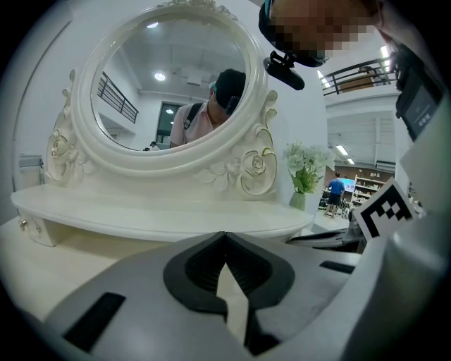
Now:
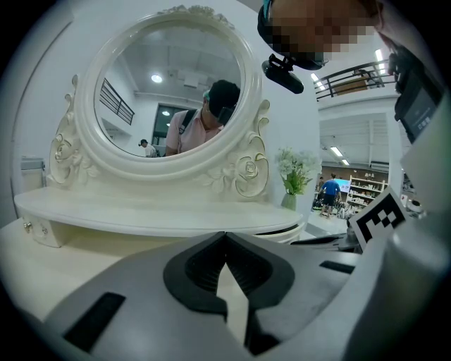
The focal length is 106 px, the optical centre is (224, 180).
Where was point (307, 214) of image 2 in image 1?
[314, 215]
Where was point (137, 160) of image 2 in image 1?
[134, 154]
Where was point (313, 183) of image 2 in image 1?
[323, 182]
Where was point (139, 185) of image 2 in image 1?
[136, 181]
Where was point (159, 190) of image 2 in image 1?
[157, 187]
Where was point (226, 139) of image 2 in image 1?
[230, 131]
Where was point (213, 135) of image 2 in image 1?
[217, 127]
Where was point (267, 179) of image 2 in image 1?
[275, 176]
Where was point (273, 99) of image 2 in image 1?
[280, 92]
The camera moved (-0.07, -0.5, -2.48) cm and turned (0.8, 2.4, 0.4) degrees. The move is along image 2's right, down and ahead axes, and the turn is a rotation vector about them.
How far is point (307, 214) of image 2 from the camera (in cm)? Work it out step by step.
In image 1: (314, 215)
Lens distortion: too large to triangulate
Depth by eye ≈ 61.8 cm
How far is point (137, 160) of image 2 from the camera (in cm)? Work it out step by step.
In image 1: (134, 154)
Lens distortion: too large to triangulate
Depth by eye ≈ 18.5 cm
